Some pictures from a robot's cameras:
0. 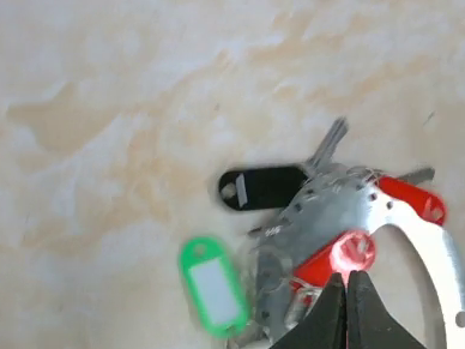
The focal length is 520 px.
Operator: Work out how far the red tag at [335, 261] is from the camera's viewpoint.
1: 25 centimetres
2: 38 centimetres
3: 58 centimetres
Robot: 1
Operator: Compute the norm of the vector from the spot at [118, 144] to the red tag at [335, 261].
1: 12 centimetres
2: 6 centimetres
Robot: 1
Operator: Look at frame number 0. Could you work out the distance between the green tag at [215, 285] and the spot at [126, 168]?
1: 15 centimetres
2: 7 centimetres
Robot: 2
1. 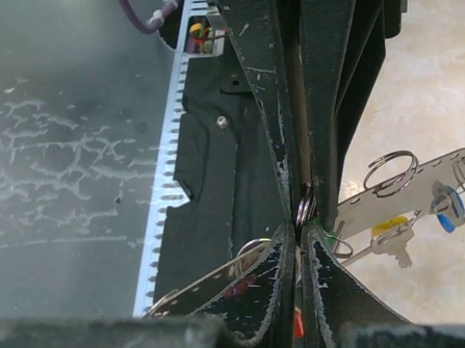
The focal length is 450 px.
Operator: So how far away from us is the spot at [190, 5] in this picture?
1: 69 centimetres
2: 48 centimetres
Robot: 2
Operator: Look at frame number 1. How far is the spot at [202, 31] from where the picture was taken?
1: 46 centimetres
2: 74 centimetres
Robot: 1
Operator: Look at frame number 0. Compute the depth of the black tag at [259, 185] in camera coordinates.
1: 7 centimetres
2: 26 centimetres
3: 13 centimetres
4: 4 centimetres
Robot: 2
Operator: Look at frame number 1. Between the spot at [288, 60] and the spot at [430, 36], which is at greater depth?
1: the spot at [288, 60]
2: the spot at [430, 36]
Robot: 2
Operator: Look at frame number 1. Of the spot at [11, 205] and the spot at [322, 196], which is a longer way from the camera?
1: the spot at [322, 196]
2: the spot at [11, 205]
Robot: 2
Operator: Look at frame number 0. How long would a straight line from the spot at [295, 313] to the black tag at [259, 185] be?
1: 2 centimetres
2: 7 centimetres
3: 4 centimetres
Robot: 2
